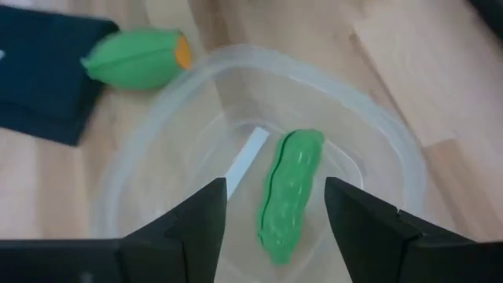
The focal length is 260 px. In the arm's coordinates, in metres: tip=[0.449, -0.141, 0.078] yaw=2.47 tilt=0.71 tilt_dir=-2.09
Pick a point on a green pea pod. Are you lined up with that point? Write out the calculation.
Green pea pod: pixel (290, 191)
Going straight down, the gripper lands at: (279, 200)
Offset right in the image: about 0.006 m
Offset up in the image: about 0.005 m
Image right, in the arm's axes = (cos(yaw), sin(yaw)) = (cos(2.47), sin(2.47)) = (-0.783, 0.622)
Image up, in the arm's axes = (-sin(yaw), cos(yaw)) = (-0.622, -0.783)
Move = offset right * image right + offset up * image up = 0.006 * (-0.783, 0.622) + 0.005 * (-0.622, -0.783) = (-0.008, 0.000) m
Target = tip + move = (0.449, -0.141) + (-0.008, 0.000) = (0.441, -0.141) m
Distance to move = sqrt((-0.008)^2 + 0.000^2) = 0.008 m
Lined up (within 0.02 m)? 0.008 < 0.02, so yes
